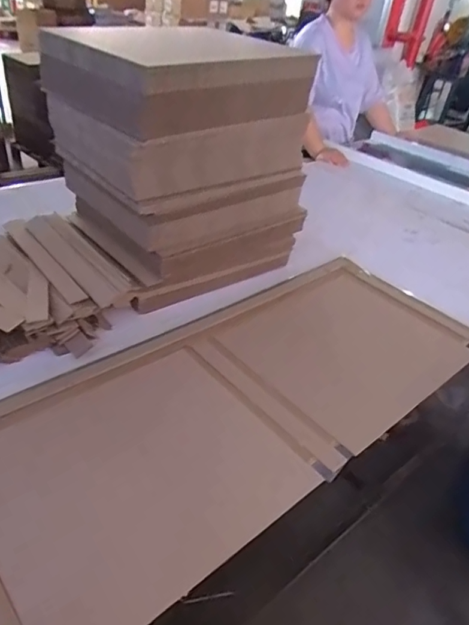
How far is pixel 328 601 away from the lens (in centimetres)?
122.1

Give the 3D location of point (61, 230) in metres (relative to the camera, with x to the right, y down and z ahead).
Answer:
(-0.383, -0.183, 1.033)

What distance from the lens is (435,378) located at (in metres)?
0.885

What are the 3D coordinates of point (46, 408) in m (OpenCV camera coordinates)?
(-0.304, 0.155, 0.743)

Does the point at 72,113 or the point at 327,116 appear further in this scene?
the point at 327,116

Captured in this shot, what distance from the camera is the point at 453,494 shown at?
4.360 feet

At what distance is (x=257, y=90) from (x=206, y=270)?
0.365 meters

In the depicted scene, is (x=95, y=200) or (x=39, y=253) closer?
(x=39, y=253)

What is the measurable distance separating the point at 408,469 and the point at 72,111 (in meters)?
1.354

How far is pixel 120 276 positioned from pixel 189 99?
1.144 feet

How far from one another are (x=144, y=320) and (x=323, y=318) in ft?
1.242

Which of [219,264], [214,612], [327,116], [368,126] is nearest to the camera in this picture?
[219,264]

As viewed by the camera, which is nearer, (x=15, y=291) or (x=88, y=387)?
(x=88, y=387)

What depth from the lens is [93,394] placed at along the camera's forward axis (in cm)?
78.5

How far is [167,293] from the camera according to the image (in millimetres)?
979

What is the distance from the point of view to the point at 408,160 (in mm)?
2066

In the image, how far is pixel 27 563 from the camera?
2.622ft

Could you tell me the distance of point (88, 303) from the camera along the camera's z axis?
34.07 inches

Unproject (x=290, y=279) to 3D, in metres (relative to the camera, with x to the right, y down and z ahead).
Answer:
(0.133, -0.078, 1.129)

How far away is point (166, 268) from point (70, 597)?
2.102 ft

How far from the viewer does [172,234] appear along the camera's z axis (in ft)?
2.989

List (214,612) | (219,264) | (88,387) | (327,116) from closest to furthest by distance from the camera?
(88,387)
(219,264)
(214,612)
(327,116)

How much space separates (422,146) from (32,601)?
2.128 m
